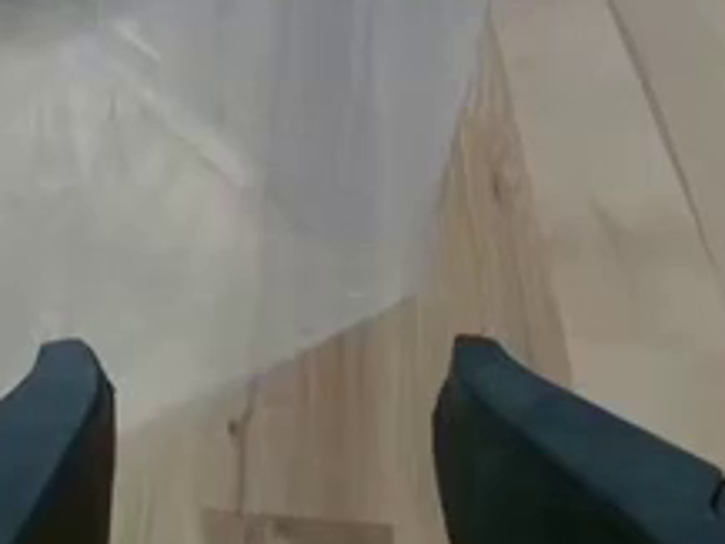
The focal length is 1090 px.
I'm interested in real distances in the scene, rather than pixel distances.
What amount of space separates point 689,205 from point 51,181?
200mm

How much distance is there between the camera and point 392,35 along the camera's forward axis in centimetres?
21.3

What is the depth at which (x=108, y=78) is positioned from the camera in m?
0.17

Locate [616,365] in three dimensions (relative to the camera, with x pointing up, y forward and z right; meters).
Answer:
(-0.022, 0.273, 0.058)

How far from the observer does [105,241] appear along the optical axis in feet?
0.65

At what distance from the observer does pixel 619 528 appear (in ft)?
0.24

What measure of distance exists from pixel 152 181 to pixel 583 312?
13.1 centimetres

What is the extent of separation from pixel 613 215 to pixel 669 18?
117 millimetres

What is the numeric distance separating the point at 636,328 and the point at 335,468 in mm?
88

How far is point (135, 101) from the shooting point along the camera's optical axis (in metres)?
0.18

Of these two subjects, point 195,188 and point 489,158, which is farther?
point 489,158

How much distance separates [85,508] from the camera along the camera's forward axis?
3.24 inches

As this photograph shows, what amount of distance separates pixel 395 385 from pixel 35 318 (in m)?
0.10

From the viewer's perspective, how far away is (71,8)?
6.02 inches

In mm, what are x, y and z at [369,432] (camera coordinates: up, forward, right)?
(-36, 250, 0)

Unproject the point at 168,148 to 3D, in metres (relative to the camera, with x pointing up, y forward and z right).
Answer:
(0.022, 0.192, -0.035)

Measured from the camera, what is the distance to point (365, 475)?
0.793 feet

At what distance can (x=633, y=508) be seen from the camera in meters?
0.07

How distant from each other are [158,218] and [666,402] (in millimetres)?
129
